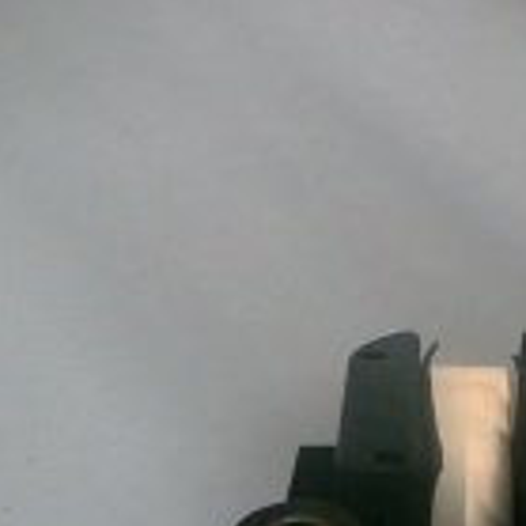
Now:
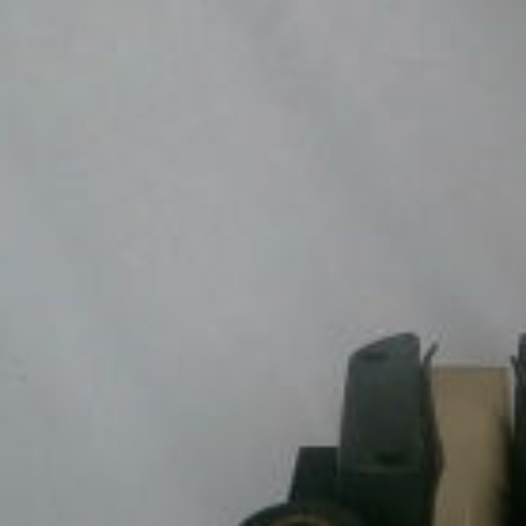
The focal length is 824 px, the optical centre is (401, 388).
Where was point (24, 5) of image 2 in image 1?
hidden
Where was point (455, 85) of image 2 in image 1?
out of view
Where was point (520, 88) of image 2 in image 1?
out of view
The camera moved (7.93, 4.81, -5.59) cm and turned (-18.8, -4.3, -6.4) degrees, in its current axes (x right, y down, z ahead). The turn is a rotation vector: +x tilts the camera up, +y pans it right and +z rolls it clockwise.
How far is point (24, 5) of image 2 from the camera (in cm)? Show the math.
In image 1: hidden, so can't triangulate
Estimated depth ≈ 16.6 cm
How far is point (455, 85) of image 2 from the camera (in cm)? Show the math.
In image 1: out of view, so can't triangulate
Estimated depth ≈ 15.5 cm
